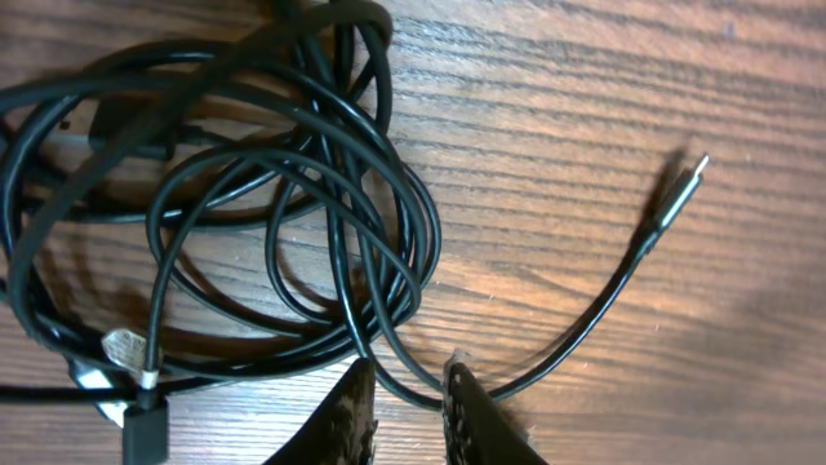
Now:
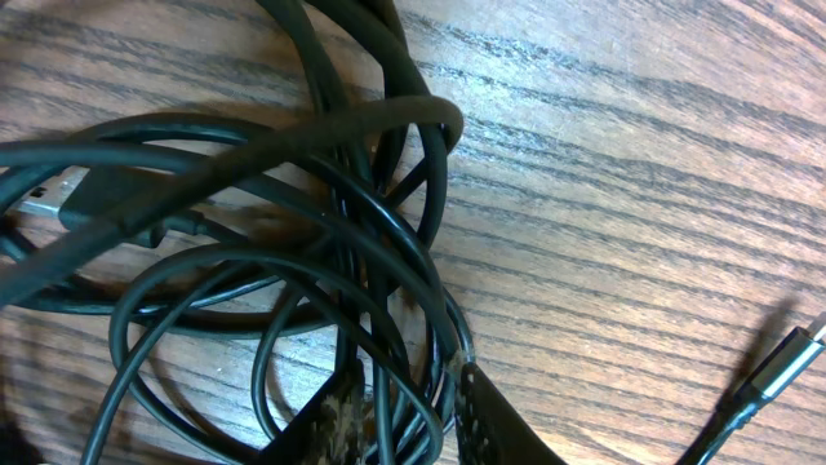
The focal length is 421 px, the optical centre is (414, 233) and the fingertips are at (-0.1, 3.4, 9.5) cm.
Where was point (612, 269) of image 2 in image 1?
[541, 136]
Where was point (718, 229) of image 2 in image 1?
[623, 93]
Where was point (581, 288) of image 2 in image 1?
[518, 155]
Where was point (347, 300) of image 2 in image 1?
[331, 185]
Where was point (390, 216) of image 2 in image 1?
[351, 109]
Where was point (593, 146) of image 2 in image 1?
[515, 32]
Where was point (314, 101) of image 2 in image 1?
[276, 18]
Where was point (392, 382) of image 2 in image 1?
[374, 248]
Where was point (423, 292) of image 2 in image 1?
[390, 168]
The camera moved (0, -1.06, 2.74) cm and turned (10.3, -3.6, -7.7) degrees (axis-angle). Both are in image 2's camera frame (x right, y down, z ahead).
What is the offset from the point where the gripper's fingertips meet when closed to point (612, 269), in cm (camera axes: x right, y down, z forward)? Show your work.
Match in image 1: (541, 136)
Lens distortion: small
Without the rotation = (541, 136) rotated by (-10.3, 3.6, 7.7) degrees = (574, 231)
Disparity in x = 574 - 612 = -38 px
Pixels from centre = 574 - 414 = 160 px
Depth = (focal length * move right - pixels from centre * move ahead) / disparity = (421 * 0 - 160 * 2.74) / (-38) = (0 - 438.4) / (-38) = -438.4 / (-38) = 11.5 cm
Right of the camera = (x - centre x) * depth / focal length = (612 - 414) * 11.5 / 421 = 5.4 cm
Down from the camera = (y - centre y) * depth / focal length = (269 - 233) * 11.5 / 421 = 1.0 cm
From the fingertips = (right, down, depth) - fingertips = (5.4, 1.0, 11.5) - (-0.1, 3.4, 9.5) = (5.5, -2.4, 2.0) cm
Would the fingertips close on that exact spot? no
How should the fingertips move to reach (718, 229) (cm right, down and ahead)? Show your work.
Match in image 1: (623, 93)
Lens distortion: small
Without the rotation = (623, 93) rotated by (-10.3, 3.6, 7.7) degrees = (661, 200)
Disparity in x = 661 - 718 = -57 px
Pixels from centre = 661 - 414 = 247 px
Depth = (focal length * move right - pixels from centre * move ahead) / disparity = (421 * 0 - 247 * 2.74) / (-57) = (0 - 676.78) / (-57) = -676.78 / (-57) = 11.9 cm
Right of the camera = (x - centre x) * depth / focal length = (718 - 414) * 11.9 / 421 = 8.6 cm
Down from the camera = (y - centre y) * depth / focal length = (229 - 233) * 11.9 / 421 = -0.1 cm
From the fingertips = (right, down, depth) - fingertips = (8.6, -0.1, 11.9) - (-0.1, 3.4, 9.5) = (8.7, -3.5, 2.4) cm
Would the fingertips close on that exact spot? no
